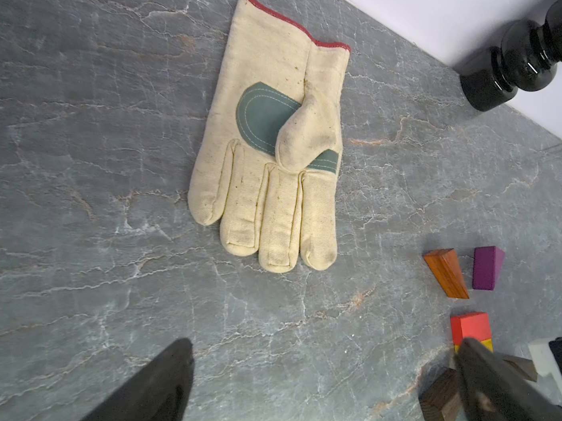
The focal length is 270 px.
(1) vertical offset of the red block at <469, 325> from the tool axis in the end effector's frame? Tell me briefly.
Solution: It's 19.4 centimetres down.
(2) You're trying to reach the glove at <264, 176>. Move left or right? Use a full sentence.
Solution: The lateral correction needed for the glove at <264, 176> is to the left.
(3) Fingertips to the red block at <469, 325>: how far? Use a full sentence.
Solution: The distance separating the red block at <469, 325> from the fingertips is 32.1 centimetres.
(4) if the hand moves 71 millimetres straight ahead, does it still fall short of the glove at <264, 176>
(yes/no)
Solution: Yes
